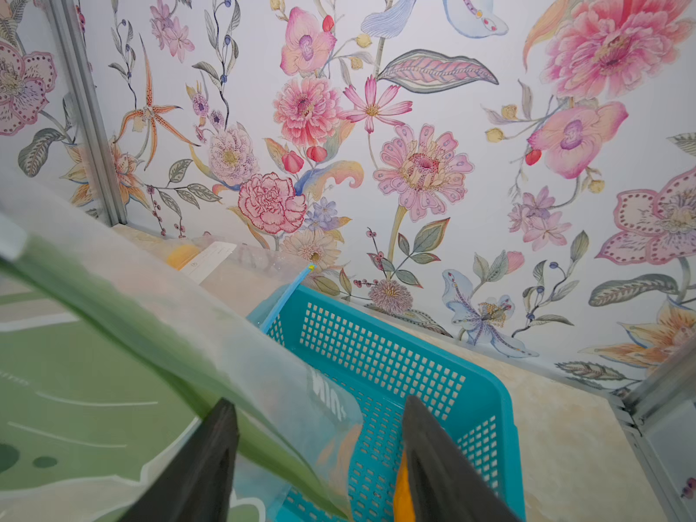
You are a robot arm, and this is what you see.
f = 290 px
Guess how far the surface at [584, 17] is from the lens.
36.8 centimeters

Guess how far the blue zipper strip seen at [286, 294] is from the lens.
45.1 centimeters

Guess how far the orange mango seen at [400, 493] is from the lens.
33.4 centimeters

Guess how far the surface at [22, 43] is from the lens.
45.9 centimeters

Guess how far the surface at [600, 448] is from the lens.
49.0 centimeters

